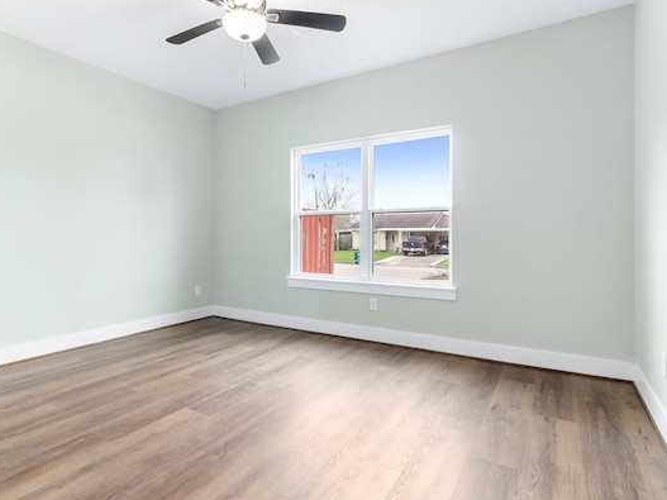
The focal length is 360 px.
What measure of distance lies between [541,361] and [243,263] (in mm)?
3279

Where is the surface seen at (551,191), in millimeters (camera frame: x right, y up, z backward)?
(1695, 453, -2999)

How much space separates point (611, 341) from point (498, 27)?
2.55 m

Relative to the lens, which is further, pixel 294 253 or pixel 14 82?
pixel 294 253

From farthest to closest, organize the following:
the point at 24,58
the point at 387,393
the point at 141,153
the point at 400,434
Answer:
the point at 141,153, the point at 24,58, the point at 387,393, the point at 400,434

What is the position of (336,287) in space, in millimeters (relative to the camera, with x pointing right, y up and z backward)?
(15, -414, -3948)

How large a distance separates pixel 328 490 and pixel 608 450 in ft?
4.65

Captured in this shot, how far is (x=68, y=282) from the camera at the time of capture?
325 centimetres

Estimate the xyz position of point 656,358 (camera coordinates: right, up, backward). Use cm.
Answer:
(183, -62, -220)

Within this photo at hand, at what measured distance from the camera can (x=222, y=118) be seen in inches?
186

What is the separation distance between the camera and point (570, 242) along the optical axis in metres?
2.93

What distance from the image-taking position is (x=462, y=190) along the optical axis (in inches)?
131

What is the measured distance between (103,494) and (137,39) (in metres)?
3.29

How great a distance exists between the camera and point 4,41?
283 cm

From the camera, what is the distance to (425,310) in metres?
3.47

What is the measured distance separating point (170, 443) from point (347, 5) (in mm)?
3018

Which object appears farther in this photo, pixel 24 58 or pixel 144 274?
pixel 144 274

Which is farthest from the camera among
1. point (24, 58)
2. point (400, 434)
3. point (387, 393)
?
point (24, 58)

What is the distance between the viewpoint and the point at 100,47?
3.12 metres

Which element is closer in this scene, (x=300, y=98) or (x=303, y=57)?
(x=303, y=57)

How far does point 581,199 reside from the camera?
2.90 meters

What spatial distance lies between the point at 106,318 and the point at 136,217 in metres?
1.11

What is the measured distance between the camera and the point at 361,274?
3869mm
